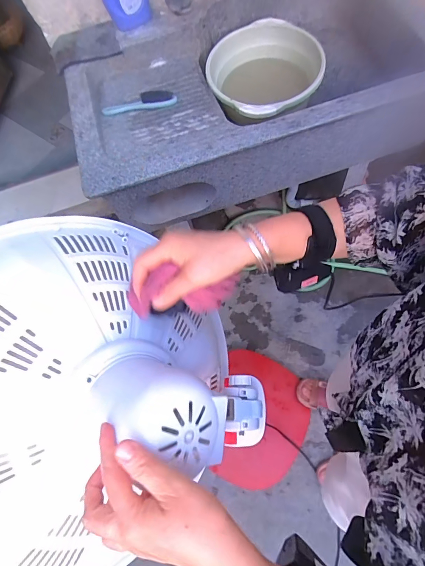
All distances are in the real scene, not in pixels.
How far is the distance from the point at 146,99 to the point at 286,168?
0.376 m

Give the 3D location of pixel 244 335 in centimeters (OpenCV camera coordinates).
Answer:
(13.2, 20.3, 134.5)

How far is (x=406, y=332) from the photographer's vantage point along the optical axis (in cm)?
30.9

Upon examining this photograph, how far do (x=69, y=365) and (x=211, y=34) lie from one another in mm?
930

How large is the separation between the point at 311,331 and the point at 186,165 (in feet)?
2.780

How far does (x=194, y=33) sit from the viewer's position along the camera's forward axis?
85.4 centimetres

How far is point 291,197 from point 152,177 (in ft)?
2.732

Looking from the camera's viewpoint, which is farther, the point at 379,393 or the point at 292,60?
the point at 292,60

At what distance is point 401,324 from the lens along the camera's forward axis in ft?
1.052

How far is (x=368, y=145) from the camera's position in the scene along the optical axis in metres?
0.812

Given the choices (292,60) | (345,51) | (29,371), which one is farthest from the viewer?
(345,51)

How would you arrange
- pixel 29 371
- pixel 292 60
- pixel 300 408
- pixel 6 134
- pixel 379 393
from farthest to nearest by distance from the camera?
1. pixel 6 134
2. pixel 300 408
3. pixel 292 60
4. pixel 29 371
5. pixel 379 393

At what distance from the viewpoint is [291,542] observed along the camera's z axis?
0.319m

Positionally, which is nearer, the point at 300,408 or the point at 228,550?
the point at 228,550

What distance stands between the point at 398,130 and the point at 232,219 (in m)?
0.817

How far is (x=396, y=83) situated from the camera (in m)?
0.657

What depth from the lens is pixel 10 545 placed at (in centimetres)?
37.6

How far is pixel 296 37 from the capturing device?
823 millimetres

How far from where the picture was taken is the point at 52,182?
1.460 metres

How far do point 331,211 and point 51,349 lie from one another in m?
0.341

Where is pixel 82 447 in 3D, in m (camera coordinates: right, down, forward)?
(-0.134, 0.172, 0.379)

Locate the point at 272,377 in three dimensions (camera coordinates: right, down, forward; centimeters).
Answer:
(22.3, 34.3, 124.6)

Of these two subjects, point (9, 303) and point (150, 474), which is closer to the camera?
point (150, 474)
